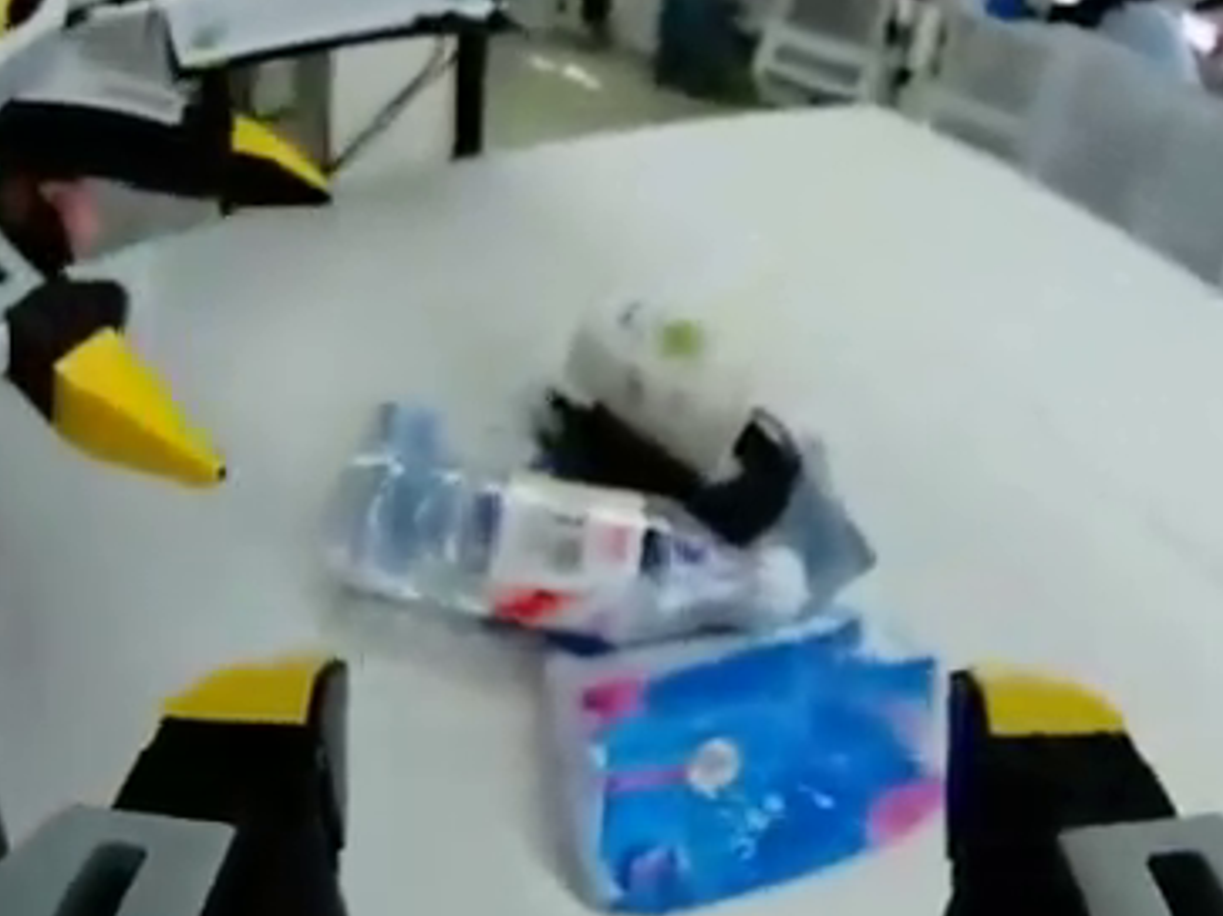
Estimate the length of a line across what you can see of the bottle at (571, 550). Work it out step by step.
Actual span ~ 5.4 cm
Opposite edges: (540, 632), (594, 490)
Span in pixels = sqrt((594 - 540)**2 + (632 - 490)**2) = 152 px
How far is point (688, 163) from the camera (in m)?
0.693
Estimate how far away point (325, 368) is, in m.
0.373
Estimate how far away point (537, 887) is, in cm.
18.5
